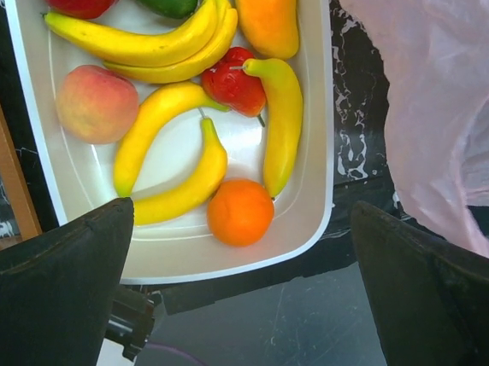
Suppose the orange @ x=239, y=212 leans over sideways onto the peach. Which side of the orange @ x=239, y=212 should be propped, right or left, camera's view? Left
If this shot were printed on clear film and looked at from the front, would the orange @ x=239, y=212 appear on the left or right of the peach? Right
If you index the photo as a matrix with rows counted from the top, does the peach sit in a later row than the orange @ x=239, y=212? No
